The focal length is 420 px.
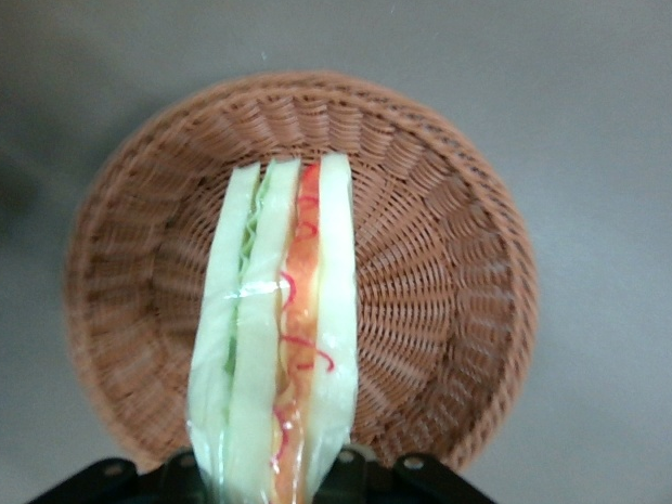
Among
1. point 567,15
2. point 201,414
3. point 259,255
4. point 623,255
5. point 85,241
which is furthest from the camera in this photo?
point 623,255

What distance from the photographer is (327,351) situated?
0.396 feet

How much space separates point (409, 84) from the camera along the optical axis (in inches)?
11.26

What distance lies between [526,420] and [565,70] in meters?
0.259

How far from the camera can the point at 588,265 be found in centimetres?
30.7

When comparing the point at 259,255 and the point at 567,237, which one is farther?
the point at 567,237

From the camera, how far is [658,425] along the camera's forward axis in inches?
12.97

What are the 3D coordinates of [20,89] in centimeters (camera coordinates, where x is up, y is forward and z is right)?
(11.1, 28.7, -21.5)

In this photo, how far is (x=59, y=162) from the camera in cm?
29.5

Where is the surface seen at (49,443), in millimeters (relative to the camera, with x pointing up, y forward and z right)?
(-154, 332, -230)

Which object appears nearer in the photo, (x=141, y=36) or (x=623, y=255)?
(x=141, y=36)

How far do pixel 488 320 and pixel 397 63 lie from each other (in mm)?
182

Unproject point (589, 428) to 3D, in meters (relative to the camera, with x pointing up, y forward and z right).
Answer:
(-0.141, 0.330, 0.201)

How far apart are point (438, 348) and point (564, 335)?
0.100 meters

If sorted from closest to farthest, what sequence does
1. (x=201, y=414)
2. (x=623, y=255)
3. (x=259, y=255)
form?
(x=201, y=414) < (x=259, y=255) < (x=623, y=255)

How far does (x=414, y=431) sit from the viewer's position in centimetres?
29.7

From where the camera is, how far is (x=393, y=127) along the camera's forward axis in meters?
0.243

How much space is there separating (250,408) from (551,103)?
28.5 centimetres

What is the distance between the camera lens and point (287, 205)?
0.500 ft

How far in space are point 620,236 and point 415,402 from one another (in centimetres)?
19.2

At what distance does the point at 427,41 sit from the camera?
28.2 centimetres

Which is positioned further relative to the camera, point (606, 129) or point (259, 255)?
point (606, 129)

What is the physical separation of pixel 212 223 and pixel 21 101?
15.6 cm
